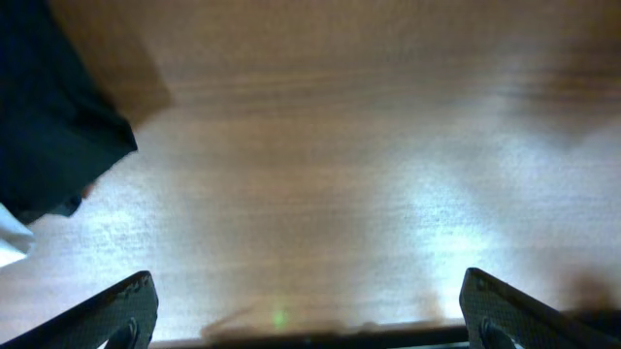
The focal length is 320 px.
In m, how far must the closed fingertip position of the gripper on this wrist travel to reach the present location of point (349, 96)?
0.195

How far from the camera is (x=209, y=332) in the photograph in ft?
1.296

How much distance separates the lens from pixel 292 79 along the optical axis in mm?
250

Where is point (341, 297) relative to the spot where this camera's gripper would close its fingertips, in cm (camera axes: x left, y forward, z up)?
(-3.6, 28.6, -11.4)

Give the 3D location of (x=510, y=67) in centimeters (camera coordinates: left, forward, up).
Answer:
(-16.5, 25.8, 8.9)

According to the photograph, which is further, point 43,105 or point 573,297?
point 573,297

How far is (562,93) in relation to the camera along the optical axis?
27.3 cm

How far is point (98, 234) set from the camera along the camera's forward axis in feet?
1.008

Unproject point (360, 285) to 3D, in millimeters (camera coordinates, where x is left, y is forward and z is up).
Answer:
(-58, 374, -131)

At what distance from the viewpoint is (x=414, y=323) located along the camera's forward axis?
1.377 feet

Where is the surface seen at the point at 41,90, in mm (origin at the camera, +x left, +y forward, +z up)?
(163, 187, 51)

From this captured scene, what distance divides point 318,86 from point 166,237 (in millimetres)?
212

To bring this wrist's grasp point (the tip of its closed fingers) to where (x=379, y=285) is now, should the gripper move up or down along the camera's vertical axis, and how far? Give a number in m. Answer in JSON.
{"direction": "down", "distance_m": 0.098}

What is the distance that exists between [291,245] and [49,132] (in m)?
0.224

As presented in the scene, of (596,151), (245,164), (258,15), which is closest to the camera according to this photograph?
(258,15)

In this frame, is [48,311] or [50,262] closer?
[50,262]

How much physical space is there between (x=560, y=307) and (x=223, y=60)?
1.726 ft

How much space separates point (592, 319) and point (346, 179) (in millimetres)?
448

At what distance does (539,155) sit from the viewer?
0.994 feet

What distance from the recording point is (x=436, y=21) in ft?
0.779

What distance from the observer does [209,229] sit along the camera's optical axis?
31.6 cm

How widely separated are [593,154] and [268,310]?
15.23 inches

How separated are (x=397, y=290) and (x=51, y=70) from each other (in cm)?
38.5

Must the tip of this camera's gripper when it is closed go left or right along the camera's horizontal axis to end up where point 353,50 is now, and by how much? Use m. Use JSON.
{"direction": "right", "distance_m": 0.033}

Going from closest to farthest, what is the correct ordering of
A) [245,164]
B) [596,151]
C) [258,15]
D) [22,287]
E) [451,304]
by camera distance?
1. [258,15]
2. [245,164]
3. [596,151]
4. [22,287]
5. [451,304]

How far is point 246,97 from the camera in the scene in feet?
0.833

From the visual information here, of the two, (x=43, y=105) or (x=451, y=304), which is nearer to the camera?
(x=43, y=105)
